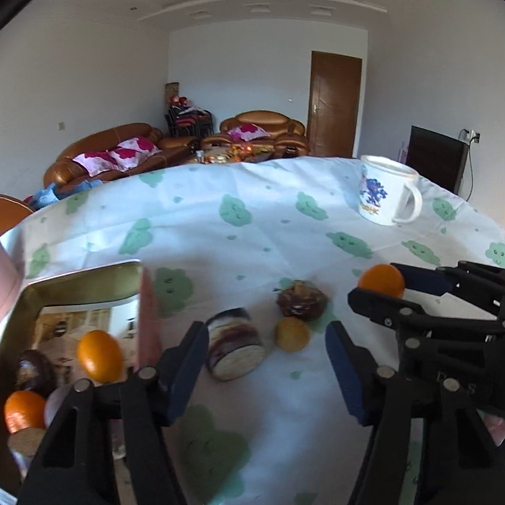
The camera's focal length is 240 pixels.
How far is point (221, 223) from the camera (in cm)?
32.3
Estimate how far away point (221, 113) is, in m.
3.50
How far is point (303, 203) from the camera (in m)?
0.38
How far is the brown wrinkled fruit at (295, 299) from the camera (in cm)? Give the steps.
Physical size: about 3.8 cm
Opposite edges: (281, 291), (321, 314)
Apparent size = sqrt((321 - 281)^2 + (314 - 291)^2) = 46 px
Distance = focal length * physical size / apparent size = 240 * 3.8 / 46 = 19.8 cm
